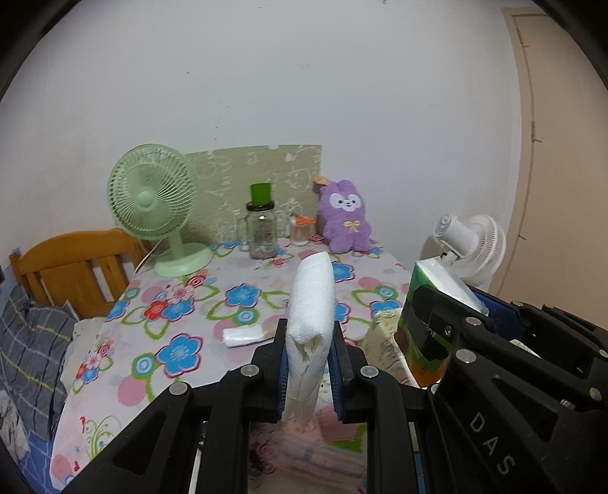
[request] Give the depth of pixel (426, 404) relative to the camera.
[reply] around 6.1 cm
[request] What distance separates pixel (199, 333) from the camera?
[reply] around 36.2 cm
[request] What is the distance between the camera and pixel (443, 321)?
[reply] around 9.1 cm
[request] Tell me the distance from the viewpoint to pixel (240, 148).
[reply] around 58.6 cm
